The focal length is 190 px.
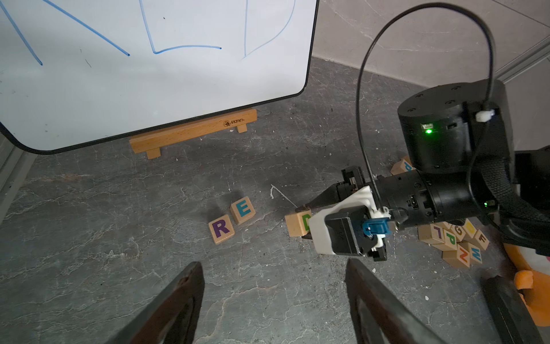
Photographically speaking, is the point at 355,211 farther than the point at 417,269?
No

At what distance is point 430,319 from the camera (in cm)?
33.7

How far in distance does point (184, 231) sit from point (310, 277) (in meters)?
0.207

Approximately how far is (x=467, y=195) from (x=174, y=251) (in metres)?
0.347

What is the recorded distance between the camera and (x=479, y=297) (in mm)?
383

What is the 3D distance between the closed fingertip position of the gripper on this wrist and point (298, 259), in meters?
0.243

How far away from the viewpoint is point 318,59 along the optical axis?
0.546 metres

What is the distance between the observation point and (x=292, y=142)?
0.405 m

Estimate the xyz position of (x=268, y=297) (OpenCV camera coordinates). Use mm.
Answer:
(-8, 183, 282)

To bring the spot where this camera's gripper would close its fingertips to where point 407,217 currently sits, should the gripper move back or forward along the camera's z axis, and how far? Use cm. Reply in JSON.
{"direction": "forward", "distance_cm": 10.9}

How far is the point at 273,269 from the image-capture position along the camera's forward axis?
29.9 centimetres

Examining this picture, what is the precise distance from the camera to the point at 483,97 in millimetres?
147

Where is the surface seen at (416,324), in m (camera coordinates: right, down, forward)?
(0.040, 0.042, 0.054)

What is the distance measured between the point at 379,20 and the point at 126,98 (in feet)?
1.929

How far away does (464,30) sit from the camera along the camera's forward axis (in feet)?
1.724

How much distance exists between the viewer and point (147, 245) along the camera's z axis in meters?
0.266

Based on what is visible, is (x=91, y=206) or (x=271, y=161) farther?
(x=271, y=161)

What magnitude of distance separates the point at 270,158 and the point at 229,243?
0.160 metres

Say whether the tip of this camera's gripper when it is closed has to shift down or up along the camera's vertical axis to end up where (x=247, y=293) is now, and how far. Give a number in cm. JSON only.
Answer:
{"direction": "down", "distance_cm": 12.4}

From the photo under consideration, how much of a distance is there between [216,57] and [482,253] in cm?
66.2

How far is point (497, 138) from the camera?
0.152m

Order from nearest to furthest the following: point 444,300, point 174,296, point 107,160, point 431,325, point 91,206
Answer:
point 174,296
point 91,206
point 107,160
point 431,325
point 444,300

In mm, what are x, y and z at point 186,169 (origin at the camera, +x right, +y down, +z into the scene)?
(-147, 8, 322)

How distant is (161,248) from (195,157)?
0.459 ft

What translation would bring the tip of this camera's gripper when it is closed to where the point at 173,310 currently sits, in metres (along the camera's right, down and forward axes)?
(-0.038, 0.000, -0.024)

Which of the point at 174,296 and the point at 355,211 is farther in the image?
the point at 355,211

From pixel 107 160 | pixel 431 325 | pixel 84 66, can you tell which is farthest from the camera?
pixel 431 325
